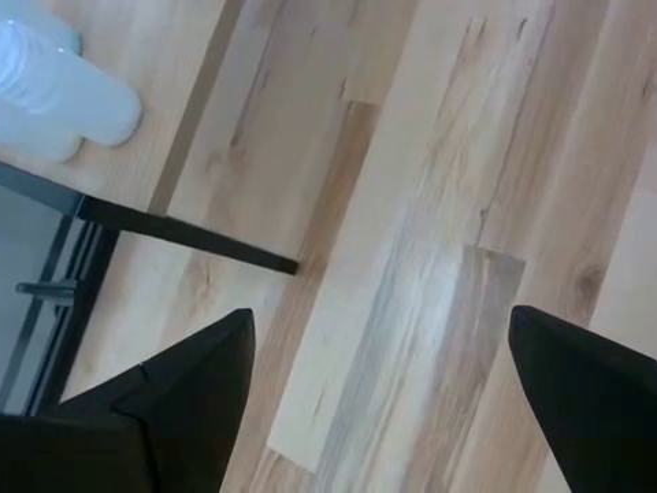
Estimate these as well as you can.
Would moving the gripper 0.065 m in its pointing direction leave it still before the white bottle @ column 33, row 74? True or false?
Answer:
true
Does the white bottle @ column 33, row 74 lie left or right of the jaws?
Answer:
left
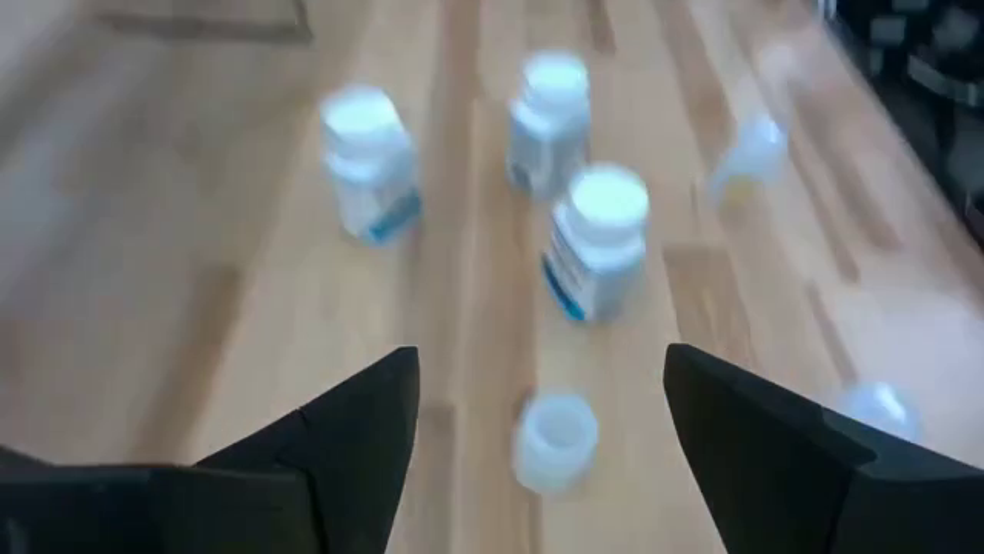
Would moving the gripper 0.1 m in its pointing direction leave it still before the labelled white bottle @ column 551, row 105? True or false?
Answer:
true
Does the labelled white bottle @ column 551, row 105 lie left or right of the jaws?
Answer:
right
